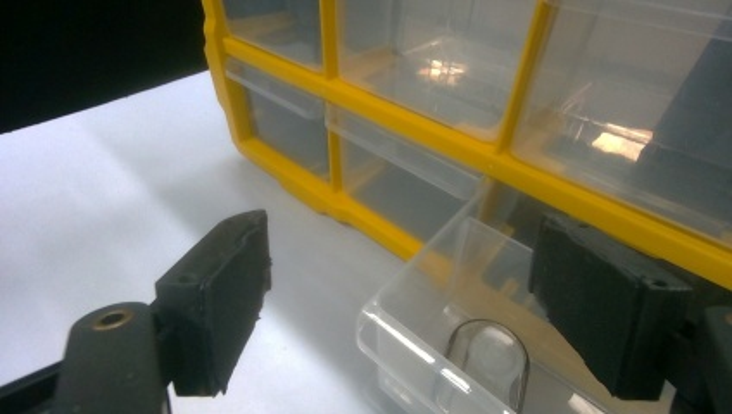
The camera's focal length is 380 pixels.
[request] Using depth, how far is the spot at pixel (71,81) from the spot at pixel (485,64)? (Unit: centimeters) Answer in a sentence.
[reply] The 3D distance between the spot at pixel (71,81) and the spot at pixel (485,64) comes to 50.4 centimeters.
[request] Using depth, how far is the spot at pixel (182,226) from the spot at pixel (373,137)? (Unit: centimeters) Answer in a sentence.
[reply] The 3D distance between the spot at pixel (182,226) and the spot at pixel (373,137) comes to 18.4 centimeters.
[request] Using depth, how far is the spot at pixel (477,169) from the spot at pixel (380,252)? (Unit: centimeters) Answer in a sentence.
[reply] The 3D distance between the spot at pixel (477,169) and the spot at pixel (380,252) comes to 12.2 centimeters.
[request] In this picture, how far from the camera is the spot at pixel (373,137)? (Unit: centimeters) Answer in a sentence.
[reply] The spot at pixel (373,137) appears at a camera distance of 23.2 centimeters.
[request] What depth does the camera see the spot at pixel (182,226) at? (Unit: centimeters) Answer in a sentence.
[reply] The spot at pixel (182,226) sits 30.9 centimeters from the camera.
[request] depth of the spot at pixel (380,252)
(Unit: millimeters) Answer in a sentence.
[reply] The spot at pixel (380,252) is at a depth of 292 millimeters.
